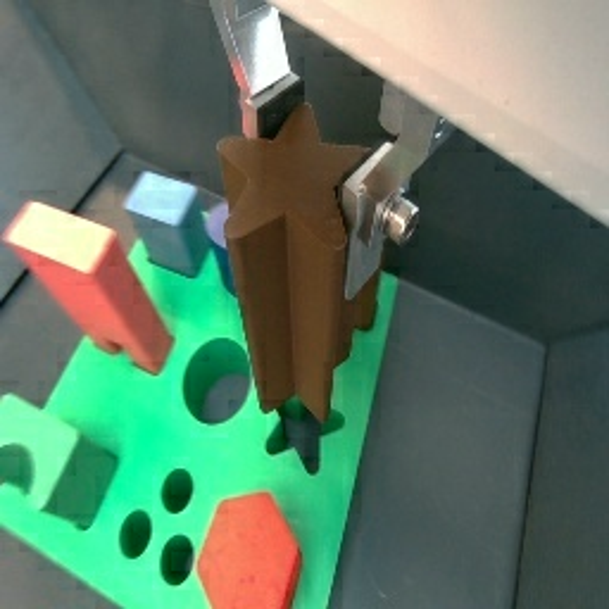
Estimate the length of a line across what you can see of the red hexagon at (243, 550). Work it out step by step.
Real span ≈ 4.7 cm
Opposite edges: (203, 550), (298, 550)
Span in the image = 298 − 203 = 95 px
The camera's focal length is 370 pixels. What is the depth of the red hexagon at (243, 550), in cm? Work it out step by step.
Depth = focal length × real span / span in the image = 370 × 4.7 / 95 = 18.3 cm
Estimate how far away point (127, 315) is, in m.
0.235
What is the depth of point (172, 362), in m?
0.285
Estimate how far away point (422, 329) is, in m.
0.340
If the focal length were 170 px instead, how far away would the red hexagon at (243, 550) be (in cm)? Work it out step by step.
Depth = focal length × real span / span in the image = 170 × 4.7 / 95 = 8.4 cm
